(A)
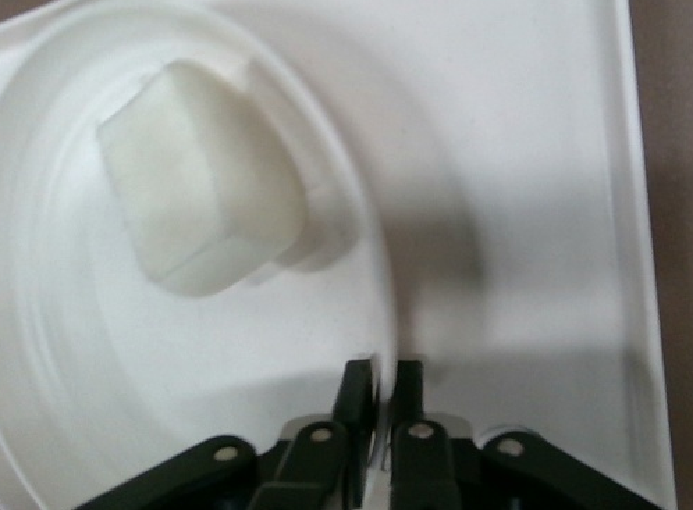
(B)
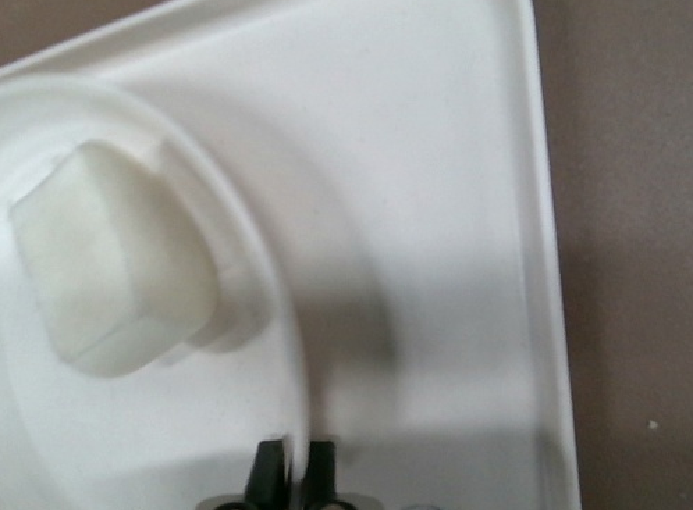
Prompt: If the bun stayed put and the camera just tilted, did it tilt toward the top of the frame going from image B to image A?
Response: No.

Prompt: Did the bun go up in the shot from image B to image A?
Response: Yes.

